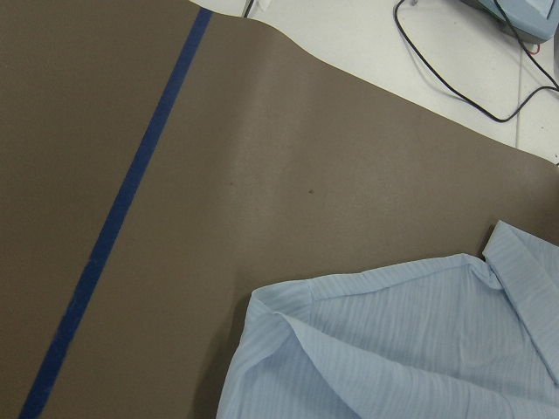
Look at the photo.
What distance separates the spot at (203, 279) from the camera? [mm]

262 millimetres

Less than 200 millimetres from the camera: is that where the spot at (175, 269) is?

no

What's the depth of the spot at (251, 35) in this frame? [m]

0.326 metres

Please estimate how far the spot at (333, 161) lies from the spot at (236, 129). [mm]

79 millimetres

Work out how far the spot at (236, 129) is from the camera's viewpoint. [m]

0.299 metres

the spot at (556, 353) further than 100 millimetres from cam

yes

